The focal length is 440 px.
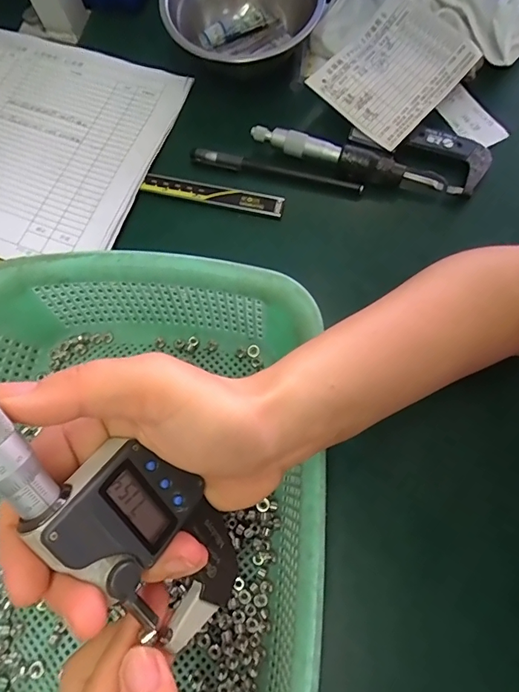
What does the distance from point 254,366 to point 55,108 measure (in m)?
0.282

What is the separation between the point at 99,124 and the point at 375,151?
0.230 meters

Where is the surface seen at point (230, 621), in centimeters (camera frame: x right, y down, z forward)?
(-1.7, 16.6, 26.5)

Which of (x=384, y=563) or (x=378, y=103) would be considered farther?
(x=378, y=103)

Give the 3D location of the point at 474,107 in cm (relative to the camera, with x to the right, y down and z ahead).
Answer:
(17.6, -19.5, 36.0)

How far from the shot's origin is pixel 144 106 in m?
0.373

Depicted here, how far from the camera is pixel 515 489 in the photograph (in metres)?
0.294

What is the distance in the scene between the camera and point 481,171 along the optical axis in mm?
336

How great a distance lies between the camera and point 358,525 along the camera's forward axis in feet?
0.979

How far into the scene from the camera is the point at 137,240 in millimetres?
348

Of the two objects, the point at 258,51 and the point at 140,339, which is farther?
the point at 258,51

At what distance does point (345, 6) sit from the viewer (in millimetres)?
365

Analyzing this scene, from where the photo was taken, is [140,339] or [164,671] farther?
[140,339]

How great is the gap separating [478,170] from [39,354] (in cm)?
35.4

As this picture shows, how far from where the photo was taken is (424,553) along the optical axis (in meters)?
0.294

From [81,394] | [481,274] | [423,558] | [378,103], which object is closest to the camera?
[81,394]

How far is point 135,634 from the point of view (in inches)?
6.84

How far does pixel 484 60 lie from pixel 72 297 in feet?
1.195

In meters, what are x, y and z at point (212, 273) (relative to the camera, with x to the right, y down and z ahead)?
(-0.028, -0.042, 0.257)

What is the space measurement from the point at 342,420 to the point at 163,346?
16.4cm

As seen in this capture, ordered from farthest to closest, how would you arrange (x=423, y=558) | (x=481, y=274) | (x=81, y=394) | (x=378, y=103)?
(x=378, y=103)
(x=423, y=558)
(x=481, y=274)
(x=81, y=394)

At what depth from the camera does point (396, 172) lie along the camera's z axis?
33.6cm

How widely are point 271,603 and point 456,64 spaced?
0.403 meters
